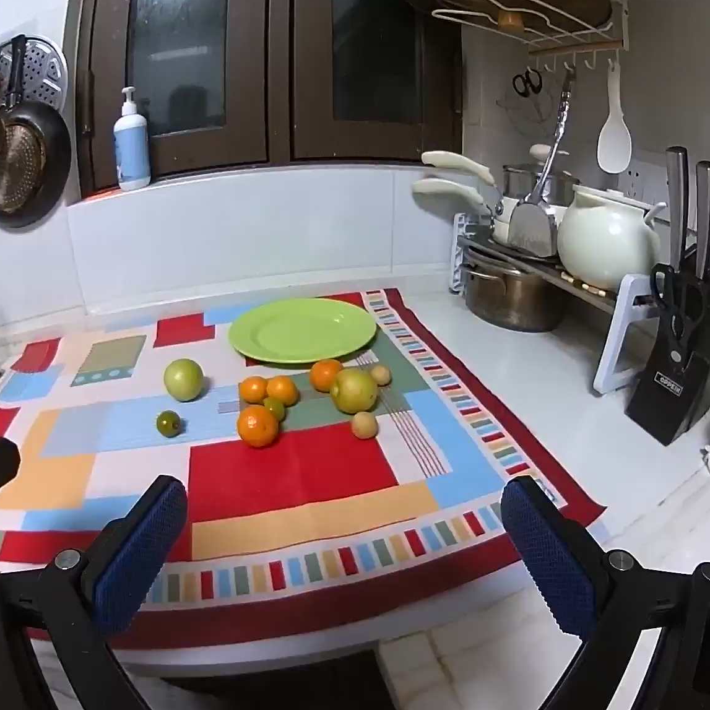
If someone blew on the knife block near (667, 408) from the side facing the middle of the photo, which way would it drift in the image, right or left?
right

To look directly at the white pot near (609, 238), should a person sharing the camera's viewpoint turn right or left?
right

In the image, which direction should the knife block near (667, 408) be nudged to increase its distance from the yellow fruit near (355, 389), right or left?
right

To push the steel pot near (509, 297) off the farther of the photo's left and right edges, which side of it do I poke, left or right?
right

